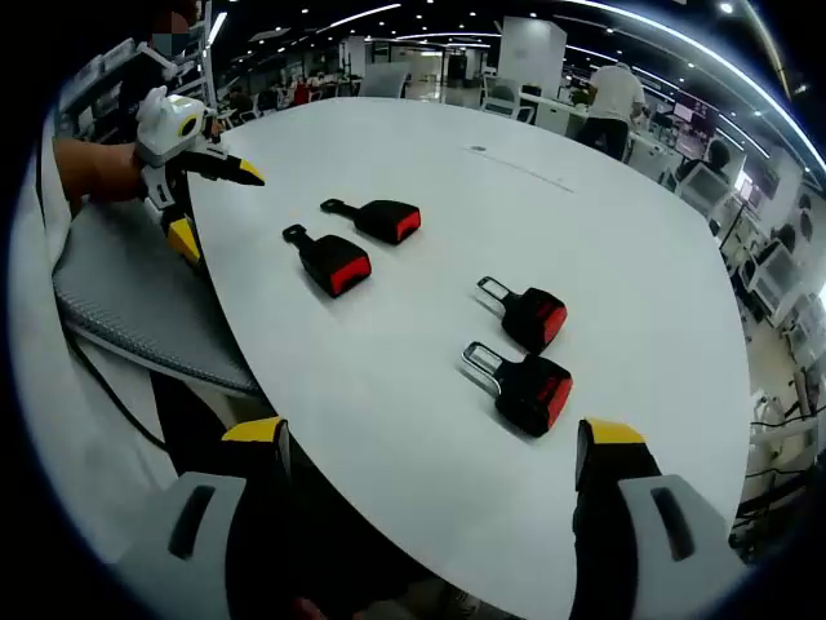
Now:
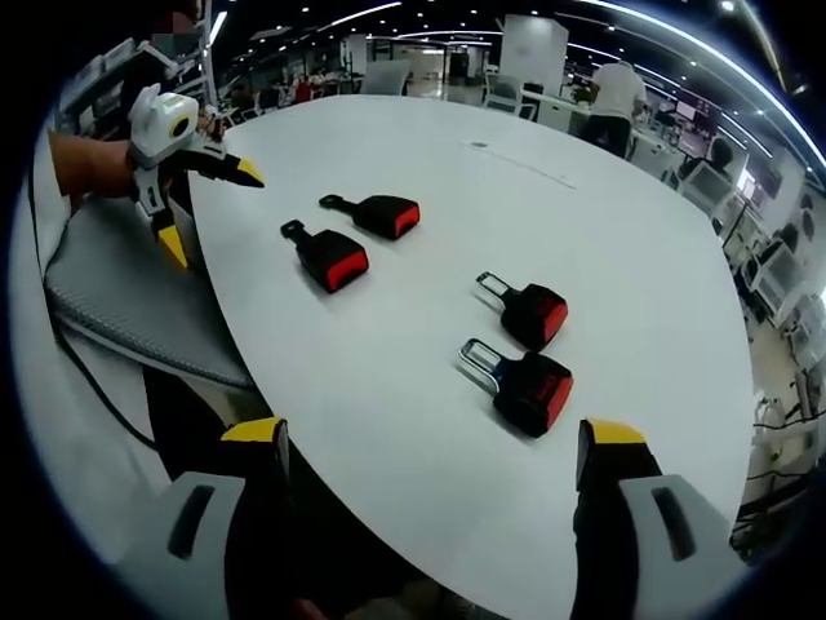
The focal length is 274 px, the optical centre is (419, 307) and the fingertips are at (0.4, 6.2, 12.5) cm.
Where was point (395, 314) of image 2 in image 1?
[397, 320]
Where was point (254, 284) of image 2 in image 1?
[259, 287]
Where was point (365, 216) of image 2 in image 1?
[367, 221]
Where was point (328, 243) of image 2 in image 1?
[330, 248]
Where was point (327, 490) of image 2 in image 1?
[331, 489]
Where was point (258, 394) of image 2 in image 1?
[264, 398]
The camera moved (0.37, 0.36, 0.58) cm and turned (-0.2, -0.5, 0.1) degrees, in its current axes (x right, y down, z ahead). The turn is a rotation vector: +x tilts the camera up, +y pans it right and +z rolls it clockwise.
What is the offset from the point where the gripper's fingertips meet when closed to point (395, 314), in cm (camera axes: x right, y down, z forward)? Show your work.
In image 1: (397, 320)
Lens distortion: small
Corrected for the turn = (397, 320) rotated by (0.2, 0.5, -0.1) degrees = (399, 319)
Disparity in y = 319 - 314 = 5 px, too small to triangulate
Depth by eye ≈ 24.7 cm
Right of the camera = (x - centre x) · depth / focal length = (395 - 419) · 24.7 / 274 = -2.2 cm
Down from the camera = (y - centre y) · depth / focal length = (314 - 307) · 24.7 / 274 = 0.6 cm
Offset = (right, down, depth) - fingertips = (-2.2, 0.6, 24.7) - (0.4, 6.2, 12.5) = (-2.6, -5.6, 12.2) cm
Between the fingers? no
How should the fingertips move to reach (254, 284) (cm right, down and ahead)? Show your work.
In image 1: (259, 287)
Lens distortion: too large to triangulate
Depth by eye ≈ 26.4 cm
Right of the camera ≈ -18.3 cm
Down from the camera ≈ -2.5 cm
Offset = (right, down, depth) - fingertips = (-18.3, -2.5, 26.4) - (0.4, 6.2, 12.5) = (-18.7, -8.7, 13.9) cm
Between the fingers? no
